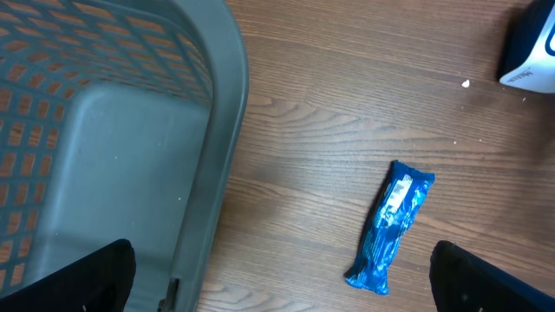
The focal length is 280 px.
(1) Does the basket at (114, 65) appear on the left or right relative to the tool tip?
Options: left | right
Solution: left
(2) Hand frame: the basket at (114, 65)'s up/down offset from the tool axis?
Options: down: 2.5 cm | up: 2.5 cm
Solution: up: 2.5 cm
(3) How far does the blue packet at (390, 221) sit to either side of the jaws?
Options: right: 15.4 cm | left: 15.4 cm
Solution: right: 15.4 cm
